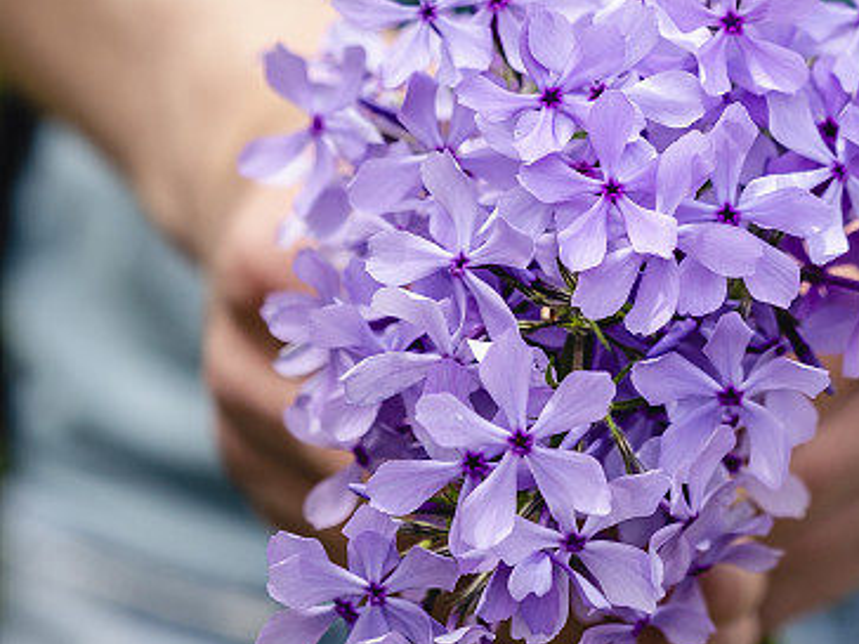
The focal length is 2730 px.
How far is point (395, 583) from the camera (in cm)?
49.2
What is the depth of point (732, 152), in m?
0.485
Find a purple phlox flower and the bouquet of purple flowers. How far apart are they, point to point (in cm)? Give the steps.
Purple phlox flower: at (520, 442), depth ≈ 47.7 cm
Bouquet of purple flowers: at (624, 258), depth ≈ 47.8 cm
Difference in the image plane ≈ 3.7 cm
Depth difference = 47.8 - 47.7 = 0.1 cm
Distance = √(difference in the image plane² + depth difference²) = √(3.7² + 0.1²) = 3.7 cm
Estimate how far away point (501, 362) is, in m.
0.475
